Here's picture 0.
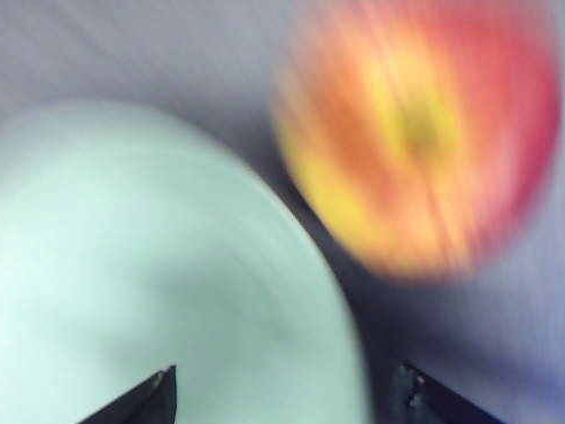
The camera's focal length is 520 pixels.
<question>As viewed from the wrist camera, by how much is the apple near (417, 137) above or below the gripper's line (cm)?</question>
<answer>up: 5.9 cm</answer>
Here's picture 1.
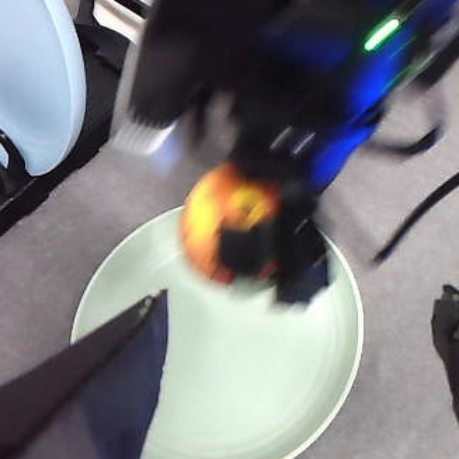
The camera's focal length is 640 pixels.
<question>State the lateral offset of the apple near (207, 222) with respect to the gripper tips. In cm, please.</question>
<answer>left: 4.6 cm</answer>
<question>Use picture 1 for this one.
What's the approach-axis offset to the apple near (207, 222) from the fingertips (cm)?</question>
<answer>16.0 cm</answer>
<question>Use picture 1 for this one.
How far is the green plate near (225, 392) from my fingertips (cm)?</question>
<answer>32.7 cm</answer>
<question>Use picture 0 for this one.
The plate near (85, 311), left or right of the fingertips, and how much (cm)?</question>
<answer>left: 8.6 cm</answer>
